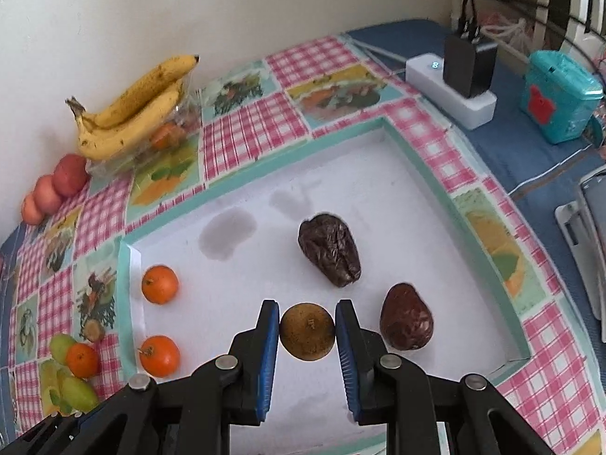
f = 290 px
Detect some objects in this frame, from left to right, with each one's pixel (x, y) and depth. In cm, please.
1. yellow banana: [95, 144], 30.1 cm
2. yellow banana: [154, 82], 30.3 cm
3. dark wrinkled fruit: [325, 240], 19.6 cm
4. dark wrinkled fruit: [407, 323], 15.8 cm
5. white power strip: [424, 72], 26.8 cm
6. black power adapter: [470, 57], 19.2 cm

